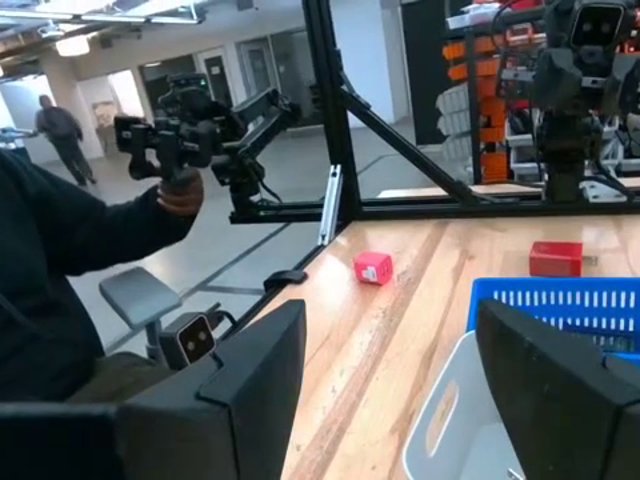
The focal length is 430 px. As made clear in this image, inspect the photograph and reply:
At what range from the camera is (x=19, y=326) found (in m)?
0.544

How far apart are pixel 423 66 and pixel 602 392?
4427 mm

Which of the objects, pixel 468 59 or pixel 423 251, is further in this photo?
pixel 468 59

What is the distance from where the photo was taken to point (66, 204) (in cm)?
64.1

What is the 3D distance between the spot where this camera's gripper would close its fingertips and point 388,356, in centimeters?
31.3

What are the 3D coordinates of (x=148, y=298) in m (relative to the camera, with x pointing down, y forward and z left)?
(0.106, 0.806, 0.312)

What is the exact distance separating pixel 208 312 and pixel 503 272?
345 mm

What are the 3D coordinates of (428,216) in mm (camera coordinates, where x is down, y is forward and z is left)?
(-39, 718, -185)

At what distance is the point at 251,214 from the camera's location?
88.9 centimetres

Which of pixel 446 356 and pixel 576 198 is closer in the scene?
pixel 446 356

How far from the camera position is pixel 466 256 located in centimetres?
56.1

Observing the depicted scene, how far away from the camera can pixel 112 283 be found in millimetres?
895

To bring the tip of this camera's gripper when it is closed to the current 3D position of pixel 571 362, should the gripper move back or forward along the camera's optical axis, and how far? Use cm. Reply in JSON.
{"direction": "back", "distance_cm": 4.1}

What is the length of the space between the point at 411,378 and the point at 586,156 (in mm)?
465

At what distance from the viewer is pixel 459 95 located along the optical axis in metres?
2.497

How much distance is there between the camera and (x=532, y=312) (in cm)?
37.7

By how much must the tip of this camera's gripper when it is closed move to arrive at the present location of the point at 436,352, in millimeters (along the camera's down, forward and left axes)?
(86, 285, -91)

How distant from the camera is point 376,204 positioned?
0.797 meters

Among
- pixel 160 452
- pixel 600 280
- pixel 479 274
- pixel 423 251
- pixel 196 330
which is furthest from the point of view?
pixel 423 251

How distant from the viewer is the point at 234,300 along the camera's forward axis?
248.7cm

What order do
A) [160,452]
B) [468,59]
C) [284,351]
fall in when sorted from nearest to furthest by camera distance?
[160,452], [284,351], [468,59]

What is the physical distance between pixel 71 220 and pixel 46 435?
698 mm

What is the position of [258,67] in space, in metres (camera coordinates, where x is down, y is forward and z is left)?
(-1.762, 4.433, 0.624)

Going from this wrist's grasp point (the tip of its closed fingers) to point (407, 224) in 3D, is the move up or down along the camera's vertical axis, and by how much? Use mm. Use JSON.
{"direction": "up", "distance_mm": 45}

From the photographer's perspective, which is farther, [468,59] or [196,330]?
[468,59]

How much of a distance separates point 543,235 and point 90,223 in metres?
0.660

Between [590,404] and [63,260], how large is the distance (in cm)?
72.7
